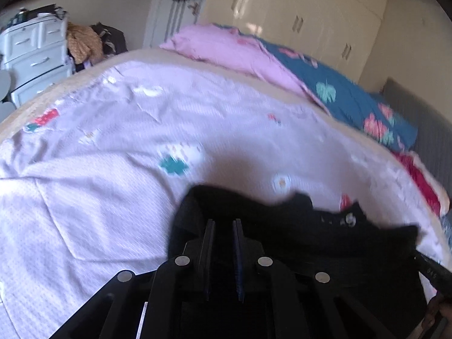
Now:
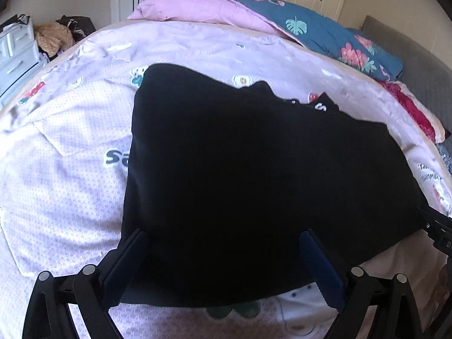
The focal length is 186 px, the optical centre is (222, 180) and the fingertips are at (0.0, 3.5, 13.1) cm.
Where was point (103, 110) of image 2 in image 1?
[124, 207]
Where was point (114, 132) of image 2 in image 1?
[139, 248]
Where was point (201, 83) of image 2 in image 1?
[248, 208]
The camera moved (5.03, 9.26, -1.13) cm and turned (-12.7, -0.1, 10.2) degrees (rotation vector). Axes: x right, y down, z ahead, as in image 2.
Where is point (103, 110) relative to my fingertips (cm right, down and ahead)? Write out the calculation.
Same point in image 1: (124, 207)
Lens distortion: too large to triangulate
Depth by eye: about 18.6 cm
Right of the camera: about -14.9 cm
Down from the camera: about -8.8 cm
Offset = (right, down, depth) - fingertips = (-14.9, -8.8, 18.6) - (0.0, 3.5, 13.1) = (-14.9, -12.3, 5.5) cm
Between the fingers? no
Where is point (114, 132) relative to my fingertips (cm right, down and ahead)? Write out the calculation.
Same point in image 1: (139, 248)
Lens distortion: too large to triangulate
Depth by eye: about 17.3 cm
Right of the camera: about -11.7 cm
Down from the camera: about -5.2 cm
Offset = (right, down, depth) - fingertips = (-11.7, -5.2, 17.3) - (0.0, 3.5, 13.1) = (-11.7, -8.7, 4.2) cm
Between the fingers? no
